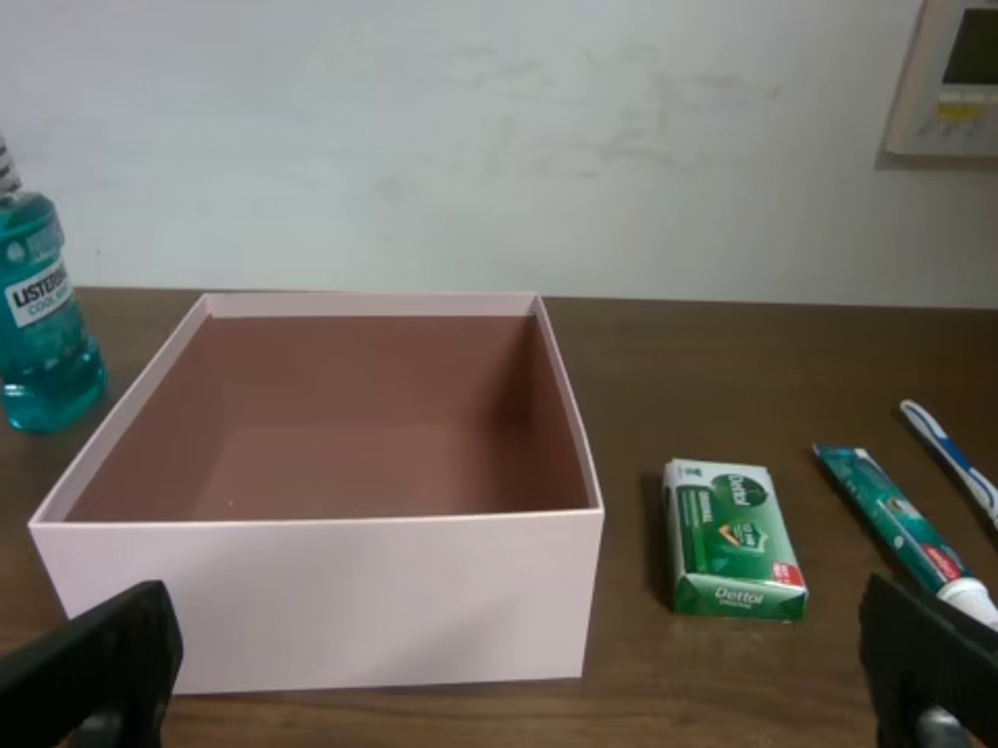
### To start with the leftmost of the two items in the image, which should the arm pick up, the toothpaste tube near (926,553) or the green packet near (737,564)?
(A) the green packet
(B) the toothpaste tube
A

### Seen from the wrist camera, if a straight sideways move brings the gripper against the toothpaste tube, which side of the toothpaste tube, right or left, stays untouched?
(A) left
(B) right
B

